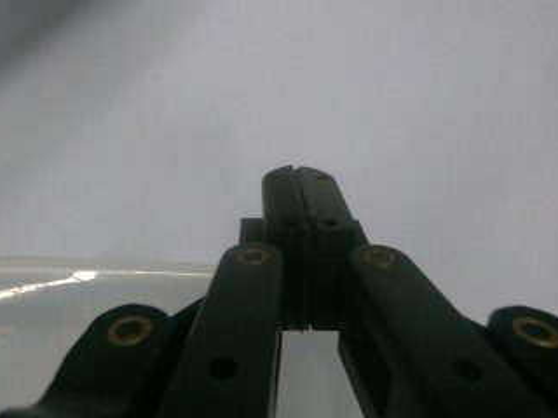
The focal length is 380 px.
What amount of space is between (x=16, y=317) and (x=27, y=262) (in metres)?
0.022

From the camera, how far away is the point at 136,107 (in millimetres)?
159

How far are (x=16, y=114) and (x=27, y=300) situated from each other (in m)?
0.075

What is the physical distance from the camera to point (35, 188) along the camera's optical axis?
146mm

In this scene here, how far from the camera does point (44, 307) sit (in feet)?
0.432

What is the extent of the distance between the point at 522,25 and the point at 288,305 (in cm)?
21.0

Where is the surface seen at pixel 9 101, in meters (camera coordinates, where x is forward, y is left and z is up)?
(0.149, 0.109, 0.043)

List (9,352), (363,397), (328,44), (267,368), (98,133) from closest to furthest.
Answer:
(267,368), (363,397), (9,352), (98,133), (328,44)

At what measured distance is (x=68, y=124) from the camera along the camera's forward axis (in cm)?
15.3

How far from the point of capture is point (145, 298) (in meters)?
0.143

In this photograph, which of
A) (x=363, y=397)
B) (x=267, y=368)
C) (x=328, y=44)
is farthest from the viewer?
(x=328, y=44)

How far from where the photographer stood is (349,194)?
171 mm

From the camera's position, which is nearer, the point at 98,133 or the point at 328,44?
the point at 98,133

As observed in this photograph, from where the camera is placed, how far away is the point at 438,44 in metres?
0.193

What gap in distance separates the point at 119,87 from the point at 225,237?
78mm

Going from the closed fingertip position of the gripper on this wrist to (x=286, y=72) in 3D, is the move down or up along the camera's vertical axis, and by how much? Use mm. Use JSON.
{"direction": "up", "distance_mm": 58}

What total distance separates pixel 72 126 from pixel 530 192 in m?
0.215

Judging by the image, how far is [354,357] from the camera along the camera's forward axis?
0.254 feet

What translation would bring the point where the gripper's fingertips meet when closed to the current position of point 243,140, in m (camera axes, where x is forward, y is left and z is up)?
(0.058, 0.017, 0.026)

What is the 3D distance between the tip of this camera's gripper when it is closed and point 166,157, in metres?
0.073

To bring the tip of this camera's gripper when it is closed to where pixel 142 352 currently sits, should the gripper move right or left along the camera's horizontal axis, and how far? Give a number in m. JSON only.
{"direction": "left", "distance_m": 0.023}

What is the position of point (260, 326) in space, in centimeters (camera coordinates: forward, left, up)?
(6.2, 0.3, -1.9)

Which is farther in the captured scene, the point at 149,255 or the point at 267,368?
the point at 149,255

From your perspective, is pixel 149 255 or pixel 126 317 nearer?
pixel 126 317

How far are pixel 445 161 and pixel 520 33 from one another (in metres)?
0.088

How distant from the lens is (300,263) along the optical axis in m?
0.088

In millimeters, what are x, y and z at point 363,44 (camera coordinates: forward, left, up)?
(184, -41, 80)
